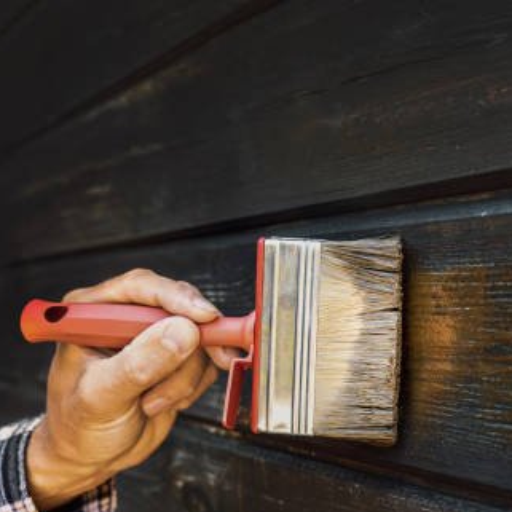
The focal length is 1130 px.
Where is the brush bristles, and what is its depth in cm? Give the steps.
Position in the image: (358, 340)
Edges: (356, 439), (362, 240)
Size in the image = √((362 − 356)² + (439 − 240)²) = 199 px
Physical size ≈ 10.5 cm
Depth = focal length × physical size / size in the image = 1130 × 10.5 / 199 = 59.6 cm
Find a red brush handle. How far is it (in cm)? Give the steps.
Position in the image: (118, 324)
Edges: (21, 319), (252, 330)
Size in the image = √((252 − 21)² + (330 − 319)²) = 231 px
Physical size ≈ 12.7 cm
Depth = focal length × physical size / size in the image = 1130 × 12.7 / 231 = 62.1 cm
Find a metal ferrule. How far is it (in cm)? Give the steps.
Position in the image: (289, 337)
Edges: (284, 433), (292, 240)
Size in the image = √((292 − 284)² + (433 − 240)²) = 193 px
Physical size ≈ 9.8 cm
Depth = focal length × physical size / size in the image = 1130 × 9.8 / 193 = 57.4 cm
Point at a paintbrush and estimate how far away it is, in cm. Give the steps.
Position in the image: (286, 337)
Edges: (21, 321), (397, 343)
Size in the image = √((397 − 21)² + (343 − 321)²) = 377 px
Physical size ≈ 19.5 cm
Depth = focal length × physical size / size in the image = 1130 × 19.5 / 377 = 58.4 cm
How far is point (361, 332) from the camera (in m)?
0.59
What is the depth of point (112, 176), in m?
0.92
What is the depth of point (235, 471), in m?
0.77
